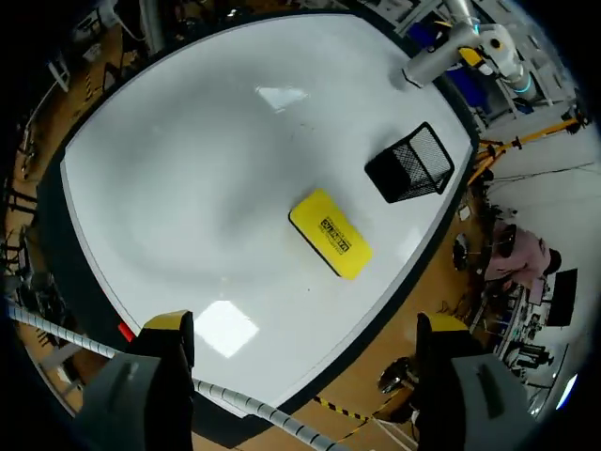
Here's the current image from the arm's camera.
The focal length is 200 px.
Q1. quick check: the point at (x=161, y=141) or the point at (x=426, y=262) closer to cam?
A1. Closer: the point at (x=161, y=141)

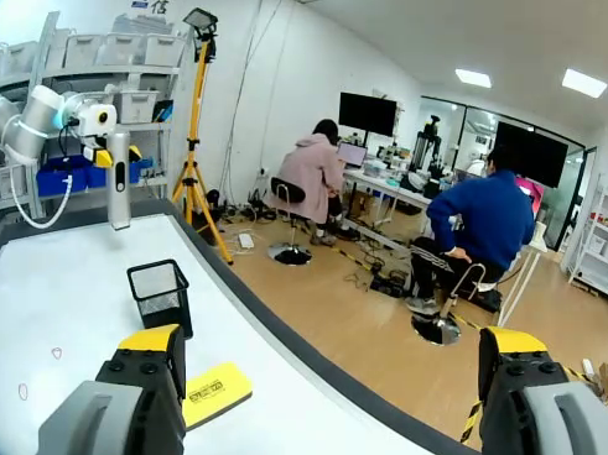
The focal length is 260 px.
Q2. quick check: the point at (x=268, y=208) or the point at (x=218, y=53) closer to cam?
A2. Closer: the point at (x=218, y=53)

